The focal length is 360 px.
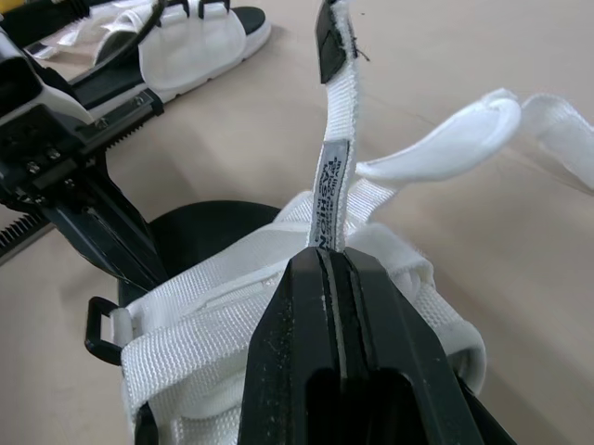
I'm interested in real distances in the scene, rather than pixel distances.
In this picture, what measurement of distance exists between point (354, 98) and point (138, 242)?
0.120 metres

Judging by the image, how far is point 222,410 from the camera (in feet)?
0.315

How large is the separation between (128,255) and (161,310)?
0.133 feet

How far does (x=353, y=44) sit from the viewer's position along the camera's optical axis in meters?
0.090

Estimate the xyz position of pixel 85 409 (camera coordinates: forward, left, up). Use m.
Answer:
(0.156, 0.092, -0.081)

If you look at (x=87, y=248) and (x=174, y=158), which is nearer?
(x=87, y=248)

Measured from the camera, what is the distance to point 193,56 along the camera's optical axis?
304mm

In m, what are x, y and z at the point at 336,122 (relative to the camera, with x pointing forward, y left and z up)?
(0.094, -0.010, 0.026)

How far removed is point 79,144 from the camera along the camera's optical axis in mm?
160

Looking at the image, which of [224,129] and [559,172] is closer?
[559,172]

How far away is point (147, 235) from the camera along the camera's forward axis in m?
0.168

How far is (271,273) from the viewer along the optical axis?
0.118 meters

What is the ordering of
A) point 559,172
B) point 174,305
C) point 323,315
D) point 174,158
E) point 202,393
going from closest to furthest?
point 323,315 < point 202,393 < point 174,305 < point 559,172 < point 174,158

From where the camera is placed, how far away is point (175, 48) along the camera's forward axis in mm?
291

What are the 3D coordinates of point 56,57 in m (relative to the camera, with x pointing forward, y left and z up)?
(0.419, 0.282, 0.193)

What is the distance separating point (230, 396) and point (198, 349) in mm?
17

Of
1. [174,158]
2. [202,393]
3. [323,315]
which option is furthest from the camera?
[174,158]

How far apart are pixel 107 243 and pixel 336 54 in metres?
0.129

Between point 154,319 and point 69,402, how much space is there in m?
0.072

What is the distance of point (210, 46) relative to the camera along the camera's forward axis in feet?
1.012

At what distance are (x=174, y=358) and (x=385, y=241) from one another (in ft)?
0.221

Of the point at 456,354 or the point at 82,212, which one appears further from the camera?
the point at 82,212

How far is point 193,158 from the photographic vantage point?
0.258m
